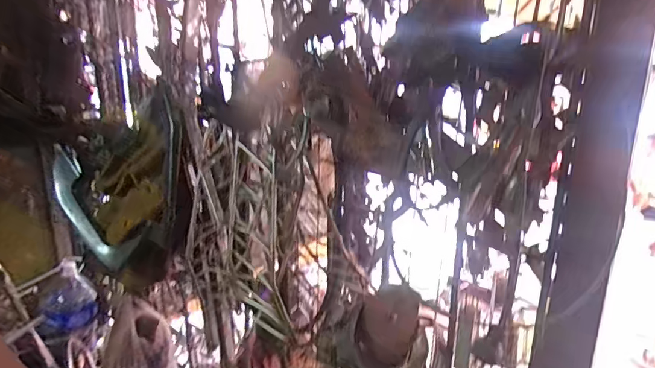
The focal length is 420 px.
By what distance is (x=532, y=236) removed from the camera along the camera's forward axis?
55.9 cm

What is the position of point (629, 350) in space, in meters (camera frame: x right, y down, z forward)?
(1.493, 0.825, 2.076)

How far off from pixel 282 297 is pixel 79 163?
478mm

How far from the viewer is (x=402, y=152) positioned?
0.649 meters

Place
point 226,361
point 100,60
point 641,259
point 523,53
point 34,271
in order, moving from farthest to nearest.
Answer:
point 641,259
point 34,271
point 100,60
point 226,361
point 523,53

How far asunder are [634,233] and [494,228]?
6.383 feet

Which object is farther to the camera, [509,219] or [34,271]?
[34,271]

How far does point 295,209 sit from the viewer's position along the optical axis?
2.793 ft

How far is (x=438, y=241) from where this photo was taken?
0.667 meters

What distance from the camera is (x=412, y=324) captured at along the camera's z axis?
61.9 cm

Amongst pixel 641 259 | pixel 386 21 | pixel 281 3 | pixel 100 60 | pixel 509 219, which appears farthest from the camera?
pixel 641 259

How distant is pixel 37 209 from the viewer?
1.344 m

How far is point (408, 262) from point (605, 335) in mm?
2043

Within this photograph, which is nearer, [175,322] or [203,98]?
[203,98]

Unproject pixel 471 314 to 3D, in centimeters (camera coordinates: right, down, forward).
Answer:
(19.8, 17.9, 57.6)

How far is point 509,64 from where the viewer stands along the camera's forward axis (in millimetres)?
511

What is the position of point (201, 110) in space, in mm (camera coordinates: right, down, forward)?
(-204, -120, 681)

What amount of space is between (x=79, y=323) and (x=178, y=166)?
1062mm

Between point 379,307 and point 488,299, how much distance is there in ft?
0.506

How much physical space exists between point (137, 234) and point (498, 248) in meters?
0.548

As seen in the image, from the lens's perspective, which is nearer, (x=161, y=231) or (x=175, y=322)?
(x=161, y=231)

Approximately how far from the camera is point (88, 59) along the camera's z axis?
103.5 centimetres

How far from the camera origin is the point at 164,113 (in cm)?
63.8
